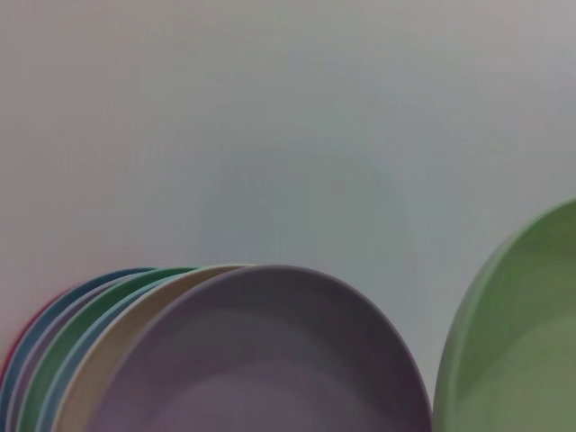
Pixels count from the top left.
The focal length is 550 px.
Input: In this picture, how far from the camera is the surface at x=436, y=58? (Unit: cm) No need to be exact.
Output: 57 centimetres.
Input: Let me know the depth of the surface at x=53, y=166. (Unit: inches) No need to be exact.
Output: 16 inches.
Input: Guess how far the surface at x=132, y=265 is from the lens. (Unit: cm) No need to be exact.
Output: 43 centimetres.
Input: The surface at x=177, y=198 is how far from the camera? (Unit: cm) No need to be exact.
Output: 45 centimetres.
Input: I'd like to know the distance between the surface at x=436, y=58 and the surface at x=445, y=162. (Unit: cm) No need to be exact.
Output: 11 centimetres.
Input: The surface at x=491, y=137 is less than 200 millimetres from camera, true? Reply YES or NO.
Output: NO.
